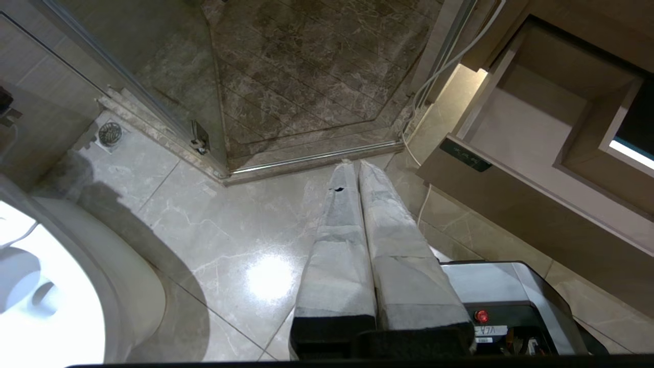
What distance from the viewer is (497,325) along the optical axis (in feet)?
2.484

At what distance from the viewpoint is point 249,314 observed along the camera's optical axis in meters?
1.002

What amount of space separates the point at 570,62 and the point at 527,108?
0.133 m

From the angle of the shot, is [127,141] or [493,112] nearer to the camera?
[493,112]

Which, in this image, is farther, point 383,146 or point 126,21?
point 383,146

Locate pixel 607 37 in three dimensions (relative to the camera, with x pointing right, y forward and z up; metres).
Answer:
(0.580, 0.682, 0.318)

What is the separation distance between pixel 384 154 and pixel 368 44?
426 mm

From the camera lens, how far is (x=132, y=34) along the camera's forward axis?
0.558m

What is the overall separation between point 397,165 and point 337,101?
30.1cm

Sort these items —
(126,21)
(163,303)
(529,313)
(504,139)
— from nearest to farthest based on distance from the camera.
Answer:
(126,21)
(529,313)
(504,139)
(163,303)

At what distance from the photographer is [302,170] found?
1106 mm

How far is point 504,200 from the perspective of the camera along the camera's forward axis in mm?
712

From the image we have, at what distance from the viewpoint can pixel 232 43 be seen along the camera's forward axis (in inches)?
47.51

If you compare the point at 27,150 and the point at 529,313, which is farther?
the point at 27,150

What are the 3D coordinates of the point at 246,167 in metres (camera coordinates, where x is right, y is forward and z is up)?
(-0.261, 1.068, 0.074)

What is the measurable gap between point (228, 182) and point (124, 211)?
1.159 feet

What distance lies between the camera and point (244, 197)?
1086 mm

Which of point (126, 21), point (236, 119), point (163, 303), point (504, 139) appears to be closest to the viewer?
point (126, 21)

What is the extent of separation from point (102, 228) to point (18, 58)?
0.496 metres

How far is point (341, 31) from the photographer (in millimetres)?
1221

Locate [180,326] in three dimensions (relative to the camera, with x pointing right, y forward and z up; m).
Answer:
(-0.440, 0.993, -0.408)

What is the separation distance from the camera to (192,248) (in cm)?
104.7

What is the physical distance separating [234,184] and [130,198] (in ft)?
1.131
